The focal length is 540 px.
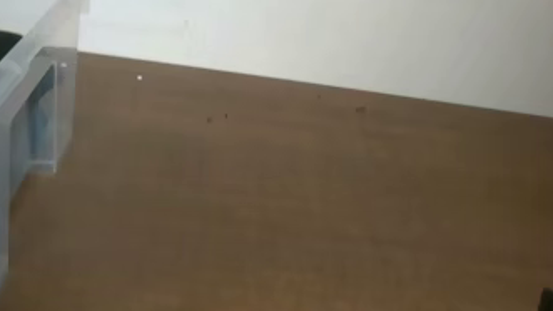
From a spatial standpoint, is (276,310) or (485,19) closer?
(276,310)

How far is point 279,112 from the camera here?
55.6 centimetres

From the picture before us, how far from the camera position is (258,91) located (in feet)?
1.937

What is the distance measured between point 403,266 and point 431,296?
1.15 inches

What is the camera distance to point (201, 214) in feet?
1.306

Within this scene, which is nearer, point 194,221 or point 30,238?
point 30,238

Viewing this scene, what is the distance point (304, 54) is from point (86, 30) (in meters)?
0.251

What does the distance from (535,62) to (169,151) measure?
41.7 cm

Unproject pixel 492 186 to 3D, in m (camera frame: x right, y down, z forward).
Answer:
(0.191, 0.027, 0.502)

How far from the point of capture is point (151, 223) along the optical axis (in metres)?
0.379

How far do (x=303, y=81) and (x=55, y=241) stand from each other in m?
0.362

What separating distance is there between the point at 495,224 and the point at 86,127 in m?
0.353

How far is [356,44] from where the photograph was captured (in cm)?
60.5

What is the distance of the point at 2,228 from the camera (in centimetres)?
29.9

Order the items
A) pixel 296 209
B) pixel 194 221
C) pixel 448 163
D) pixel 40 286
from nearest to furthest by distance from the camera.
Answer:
1. pixel 40 286
2. pixel 194 221
3. pixel 296 209
4. pixel 448 163

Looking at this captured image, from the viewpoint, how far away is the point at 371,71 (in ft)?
2.039

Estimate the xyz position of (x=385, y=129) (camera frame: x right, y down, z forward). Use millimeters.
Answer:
(109, -27, 564)

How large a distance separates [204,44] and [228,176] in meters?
0.218

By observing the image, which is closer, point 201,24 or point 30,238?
point 30,238

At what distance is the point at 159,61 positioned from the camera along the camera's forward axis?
0.616 metres

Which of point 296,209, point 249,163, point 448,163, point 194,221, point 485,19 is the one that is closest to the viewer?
point 194,221

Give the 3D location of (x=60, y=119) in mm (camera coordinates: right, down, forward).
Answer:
(-164, -27, 399)

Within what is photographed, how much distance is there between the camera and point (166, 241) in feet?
1.204
